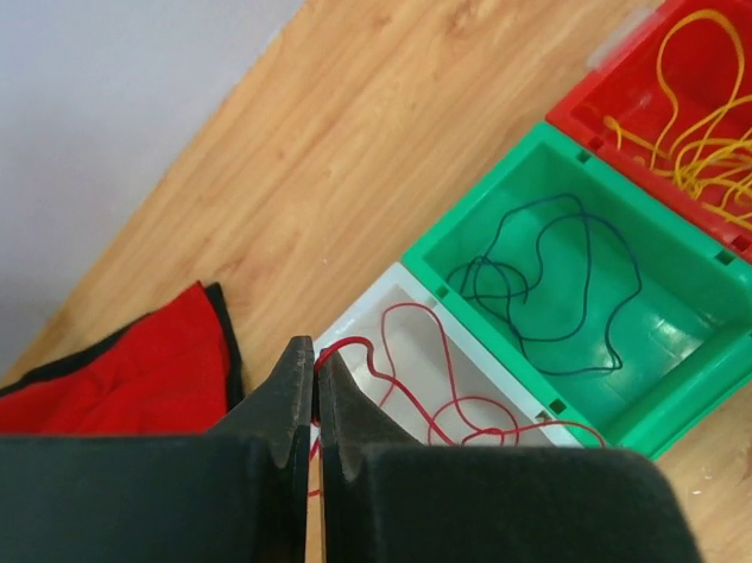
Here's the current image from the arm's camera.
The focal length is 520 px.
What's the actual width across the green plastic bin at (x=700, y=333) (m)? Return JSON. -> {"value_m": 0.119}
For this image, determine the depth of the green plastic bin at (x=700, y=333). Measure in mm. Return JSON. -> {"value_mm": 316}
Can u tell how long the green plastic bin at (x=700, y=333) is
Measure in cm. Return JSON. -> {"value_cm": 18.2}
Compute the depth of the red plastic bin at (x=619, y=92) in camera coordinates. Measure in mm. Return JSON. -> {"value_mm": 324}
